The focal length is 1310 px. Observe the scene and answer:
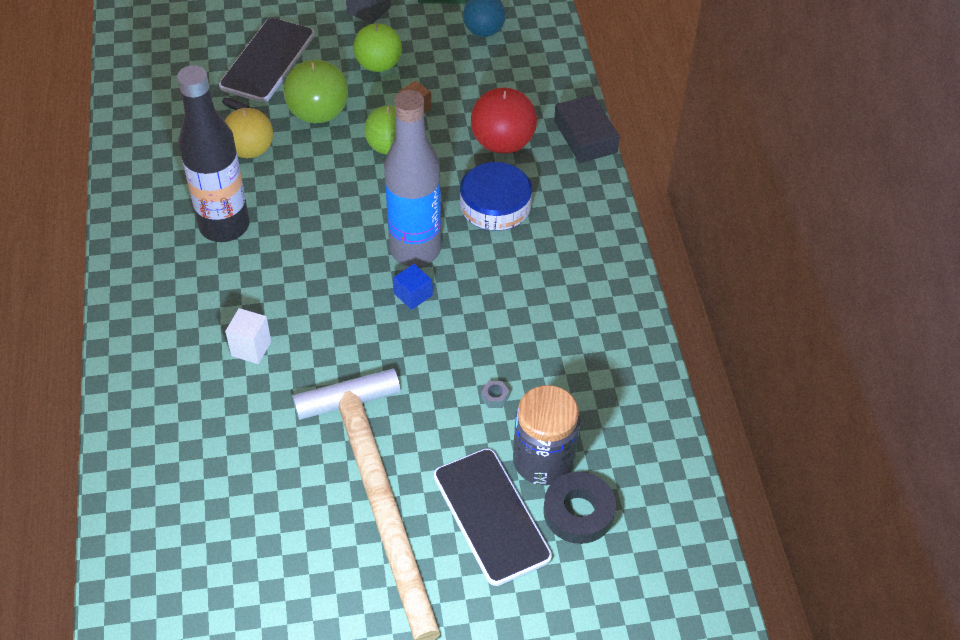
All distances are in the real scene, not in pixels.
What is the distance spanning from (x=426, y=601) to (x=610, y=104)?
6.191 ft

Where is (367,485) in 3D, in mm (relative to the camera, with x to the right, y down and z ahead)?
(-112, 165, 1308)

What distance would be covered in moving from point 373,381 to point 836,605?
1.016 m

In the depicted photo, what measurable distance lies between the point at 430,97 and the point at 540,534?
61.7cm

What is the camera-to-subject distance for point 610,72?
9.825 ft

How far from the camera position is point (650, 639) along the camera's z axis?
123.5 centimetres

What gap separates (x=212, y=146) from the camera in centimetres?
140.9

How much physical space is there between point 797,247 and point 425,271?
2.514 feet

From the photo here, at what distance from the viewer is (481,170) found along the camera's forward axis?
5.087 ft

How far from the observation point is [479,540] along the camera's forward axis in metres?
1.286

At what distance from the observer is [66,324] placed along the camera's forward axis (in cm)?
254.3

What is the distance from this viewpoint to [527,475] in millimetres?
1322

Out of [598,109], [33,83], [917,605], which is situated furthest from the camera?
[33,83]

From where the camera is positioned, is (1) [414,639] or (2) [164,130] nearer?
(1) [414,639]

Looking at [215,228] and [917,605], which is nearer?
[215,228]

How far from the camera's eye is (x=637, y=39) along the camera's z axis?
306.4 cm

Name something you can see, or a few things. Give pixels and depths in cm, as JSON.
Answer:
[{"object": "nut", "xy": [495, 388], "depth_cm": 139.8}, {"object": "ball", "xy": [484, 17], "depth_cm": 170.3}]

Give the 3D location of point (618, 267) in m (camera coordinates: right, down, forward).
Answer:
(0.159, -0.060, 1.509)
